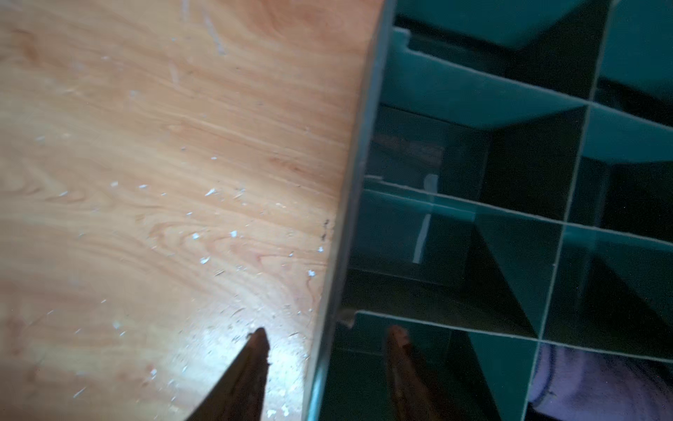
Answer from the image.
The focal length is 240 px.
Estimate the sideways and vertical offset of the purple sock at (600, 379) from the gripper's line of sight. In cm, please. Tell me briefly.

16.1 cm right and 6.1 cm down, then it's aligned.

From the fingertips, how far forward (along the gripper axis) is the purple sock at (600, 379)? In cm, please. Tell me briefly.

Something like 1.7 cm.

